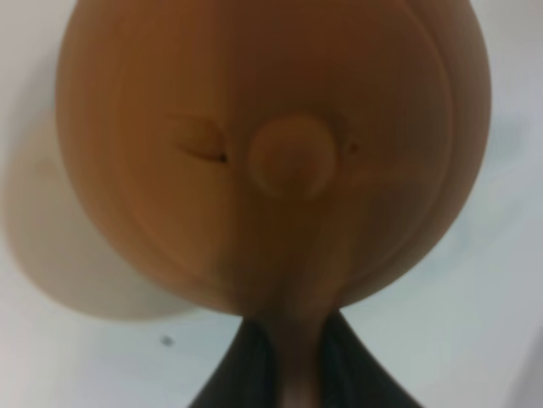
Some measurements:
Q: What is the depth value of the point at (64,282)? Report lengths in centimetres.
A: About 21.3 cm.
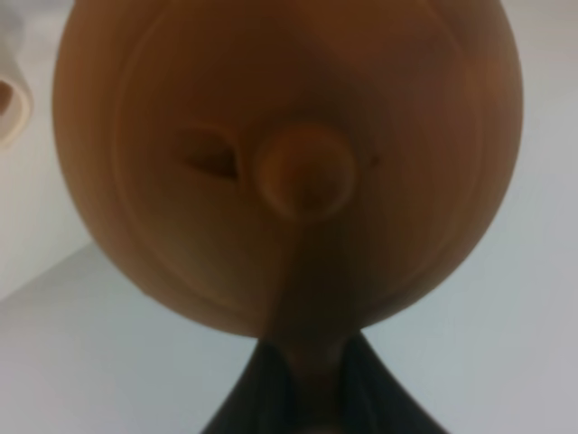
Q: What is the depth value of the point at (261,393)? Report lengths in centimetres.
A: About 9.1 cm.
